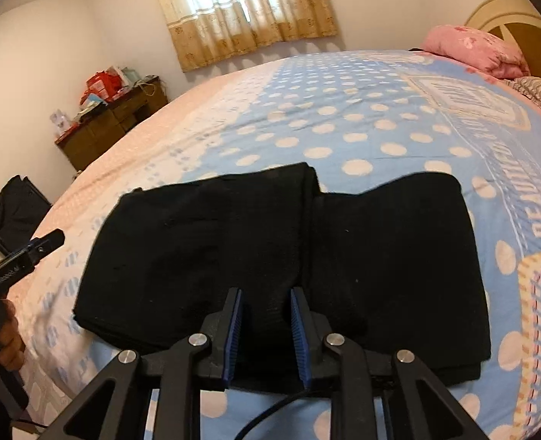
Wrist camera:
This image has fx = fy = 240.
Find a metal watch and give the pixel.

not in this picture

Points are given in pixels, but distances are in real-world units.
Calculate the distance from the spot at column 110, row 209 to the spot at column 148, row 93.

~2269 millimetres

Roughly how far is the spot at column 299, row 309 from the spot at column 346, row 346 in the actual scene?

~30 millimetres

